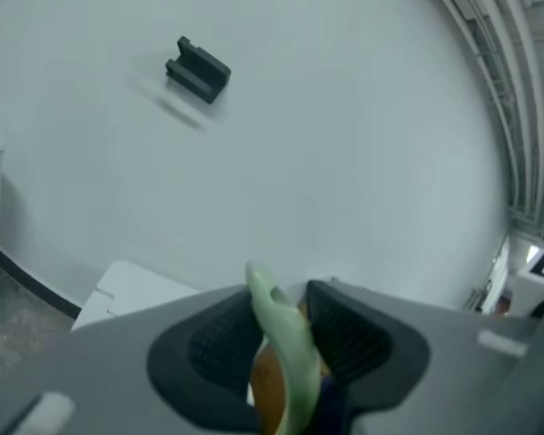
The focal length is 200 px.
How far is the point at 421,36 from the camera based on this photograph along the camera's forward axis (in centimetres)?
62.4

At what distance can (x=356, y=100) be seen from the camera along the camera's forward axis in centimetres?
65.1

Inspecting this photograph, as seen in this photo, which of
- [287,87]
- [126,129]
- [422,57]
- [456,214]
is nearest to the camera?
[126,129]

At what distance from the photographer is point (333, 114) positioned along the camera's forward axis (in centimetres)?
64.6

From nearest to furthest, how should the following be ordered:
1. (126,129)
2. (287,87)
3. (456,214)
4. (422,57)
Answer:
(126,129) → (287,87) → (422,57) → (456,214)

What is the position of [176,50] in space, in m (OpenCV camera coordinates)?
(-0.303, -0.499, 0.444)

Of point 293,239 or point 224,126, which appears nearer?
point 224,126

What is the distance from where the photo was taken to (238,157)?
2.008ft

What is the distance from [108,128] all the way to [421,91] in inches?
53.20

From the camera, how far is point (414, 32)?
23.91 inches

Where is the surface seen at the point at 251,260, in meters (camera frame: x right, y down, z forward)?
(-0.077, 0.166, 0.751)

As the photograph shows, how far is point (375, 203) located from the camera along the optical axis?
32.87 inches

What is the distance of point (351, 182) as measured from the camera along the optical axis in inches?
30.00

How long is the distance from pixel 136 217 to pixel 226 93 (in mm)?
495

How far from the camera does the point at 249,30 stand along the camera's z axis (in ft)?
1.547

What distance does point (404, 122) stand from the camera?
2.455 ft

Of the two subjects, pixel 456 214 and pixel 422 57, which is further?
pixel 456 214

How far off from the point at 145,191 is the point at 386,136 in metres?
0.970

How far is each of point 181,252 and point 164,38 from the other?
2.326ft

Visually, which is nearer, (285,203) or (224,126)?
(224,126)

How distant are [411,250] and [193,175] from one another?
1.231 metres

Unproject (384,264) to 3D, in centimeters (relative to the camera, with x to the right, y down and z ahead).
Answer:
(60.9, 27.4, 99.6)

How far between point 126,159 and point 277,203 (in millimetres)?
520
